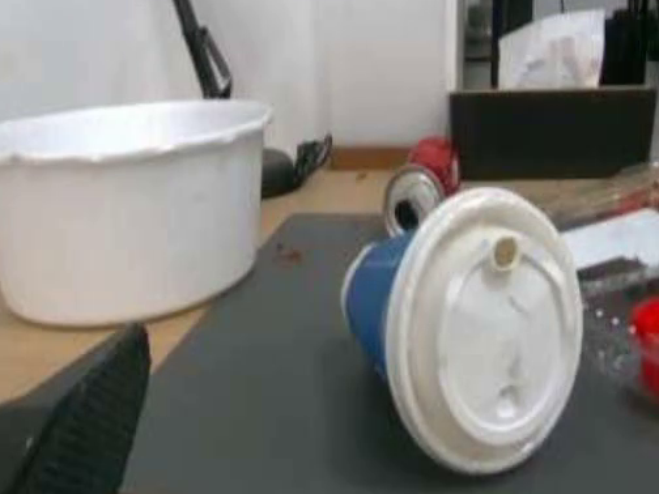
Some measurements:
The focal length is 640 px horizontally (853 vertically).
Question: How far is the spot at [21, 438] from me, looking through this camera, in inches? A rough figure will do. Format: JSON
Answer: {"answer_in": 3}

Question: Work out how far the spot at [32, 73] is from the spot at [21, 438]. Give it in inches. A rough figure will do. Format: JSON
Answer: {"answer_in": 38}

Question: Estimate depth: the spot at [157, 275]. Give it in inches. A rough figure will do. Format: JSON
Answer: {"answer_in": 16}

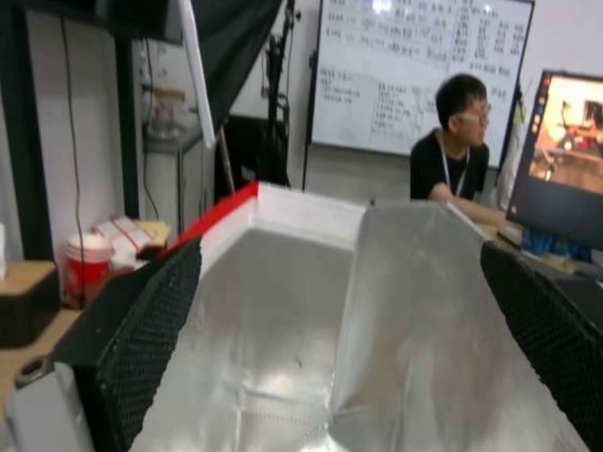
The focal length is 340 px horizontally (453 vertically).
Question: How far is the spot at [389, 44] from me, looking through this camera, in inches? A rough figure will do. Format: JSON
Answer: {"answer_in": 90}

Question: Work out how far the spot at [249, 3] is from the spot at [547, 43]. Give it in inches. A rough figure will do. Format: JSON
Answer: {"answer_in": 97}

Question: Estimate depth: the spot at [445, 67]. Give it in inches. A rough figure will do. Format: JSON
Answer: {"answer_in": 93}

